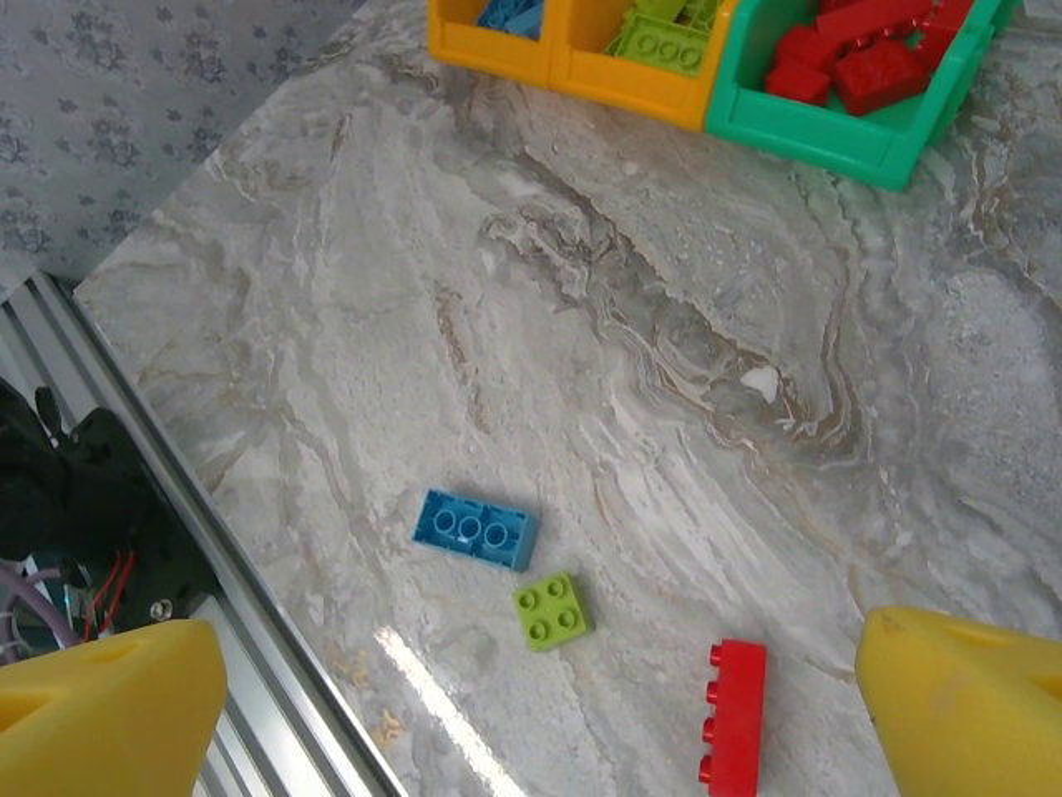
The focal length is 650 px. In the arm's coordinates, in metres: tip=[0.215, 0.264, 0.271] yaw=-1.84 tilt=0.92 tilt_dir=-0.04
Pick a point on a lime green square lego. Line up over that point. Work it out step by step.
Lime green square lego: pixel (551, 610)
Going straight down, the gripper lands at: (698, 686)
Error right in the picture ≈ -0.067 m
Error up in the picture ≈ 0.037 m
Picture right, in the arm's axes = (cos(yaw), sin(yaw)) = (cos(-1.84), sin(-1.84)) = (-0.266, -0.964)
Picture up, in the arm's axes = (-sin(yaw), cos(yaw)) = (0.964, -0.266)
Move = error right × picture right + error up × picture up = -0.067 × (-0.266, -0.964) + 0.037 × (0.964, -0.266) = (0.053, 0.055) m
New position = tip + move = (0.215, 0.264) + (0.053, 0.055) = (0.268, 0.319) m
Length of the move = √(0.053² + 0.055²) = 0.076 m
Lined up before the move (within 0.02 m)? 0.076 ≥ 0.02, so no
